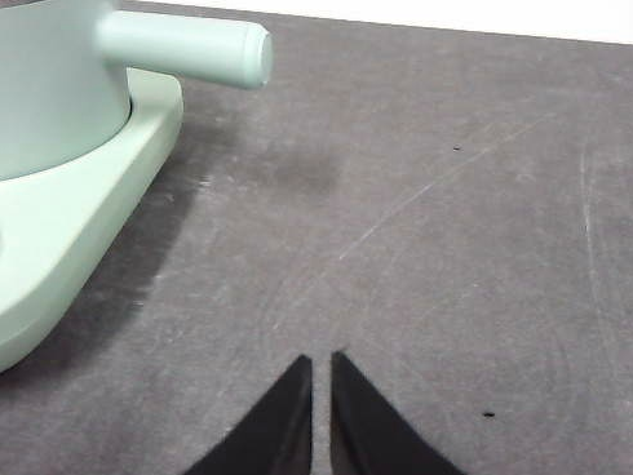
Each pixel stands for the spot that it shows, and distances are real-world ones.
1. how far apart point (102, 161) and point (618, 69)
0.541 metres.
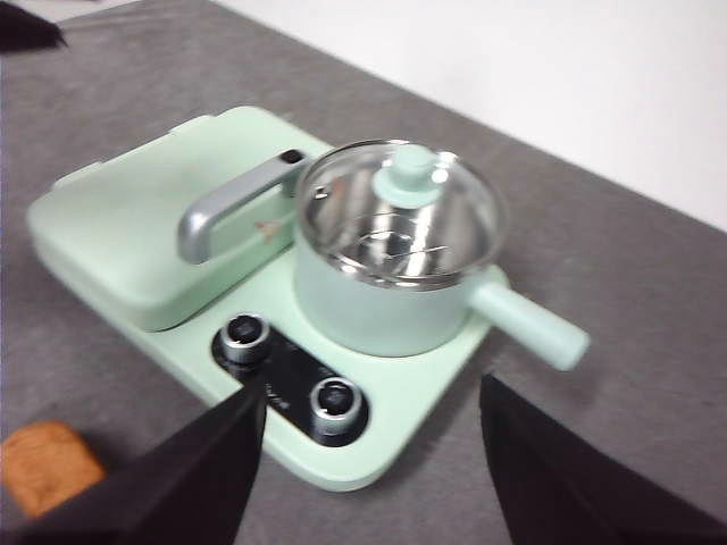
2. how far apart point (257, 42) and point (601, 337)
0.705 metres.
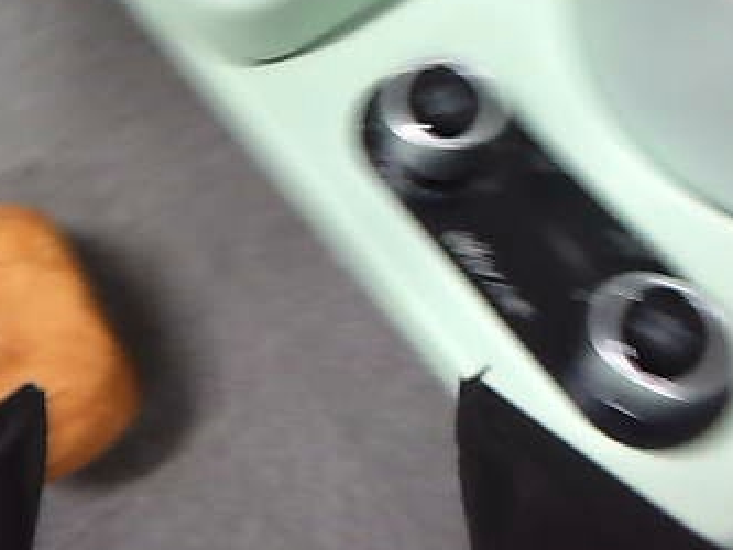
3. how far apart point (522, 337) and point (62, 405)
0.131 metres.
